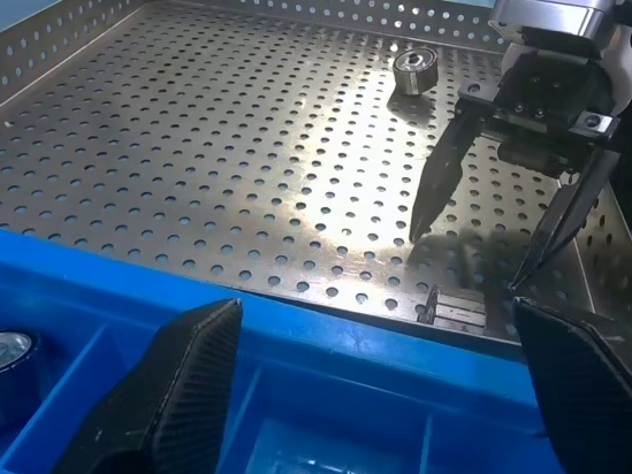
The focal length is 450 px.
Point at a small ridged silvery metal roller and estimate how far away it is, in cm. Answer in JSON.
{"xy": [416, 66], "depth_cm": 37.8}
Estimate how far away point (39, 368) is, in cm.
15.6
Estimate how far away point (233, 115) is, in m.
0.348
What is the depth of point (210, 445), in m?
0.078
